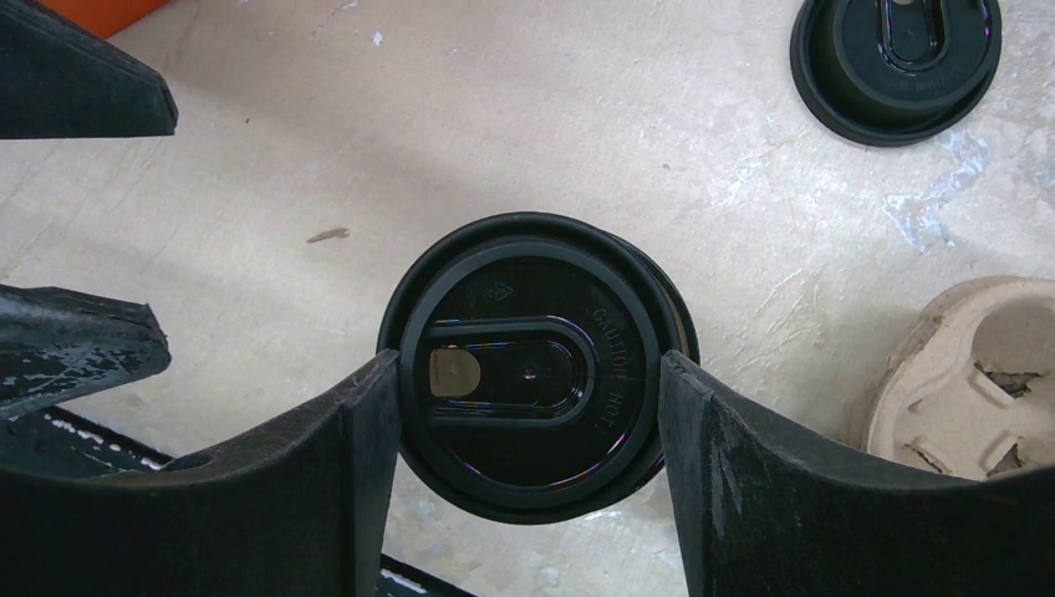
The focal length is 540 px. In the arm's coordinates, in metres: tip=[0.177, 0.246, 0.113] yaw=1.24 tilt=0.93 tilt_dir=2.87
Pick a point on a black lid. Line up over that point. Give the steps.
Black lid: pixel (536, 316)
Going straight down, the gripper lands at: (531, 362)
Offset right in the picture ≈ 0.002 m
Offset up in the picture ≈ 0.013 m
Picture right, in the arm's axes = (cos(yaw), sin(yaw)) = (cos(1.24), sin(1.24)) = (0.325, 0.946)
Picture up, in the arm's axes = (-sin(yaw), cos(yaw)) = (-0.946, 0.325)
Move = offset right × picture right + offset up × picture up = 0.002 × (0.325, 0.946) + 0.013 × (-0.946, 0.325) = (-0.012, 0.006) m
Target = tip + move = (0.177, 0.246) + (-0.012, 0.006) = (0.165, 0.252) m
Length of the move = √((-0.012)² + 0.006²) = 0.013 m
Lined up before the move (within 0.02 m)? 0.013 < 0.02, so yes
